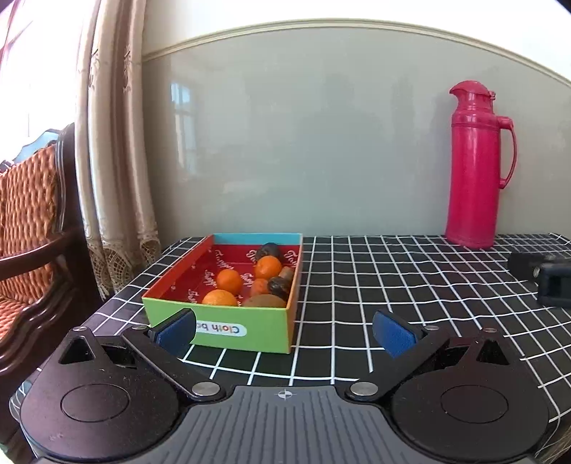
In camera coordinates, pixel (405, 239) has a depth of sixty centimetres.
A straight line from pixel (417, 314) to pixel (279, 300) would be nineteen centimetres long.
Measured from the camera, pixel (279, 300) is twenty-nine centimetres away.
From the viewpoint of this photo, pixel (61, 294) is fifty-seven centimetres away.
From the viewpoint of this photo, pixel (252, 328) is twenty-six centimetres away.
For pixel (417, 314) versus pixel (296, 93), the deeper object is pixel (296, 93).
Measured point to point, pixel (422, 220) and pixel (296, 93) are forty-five centimetres apart.
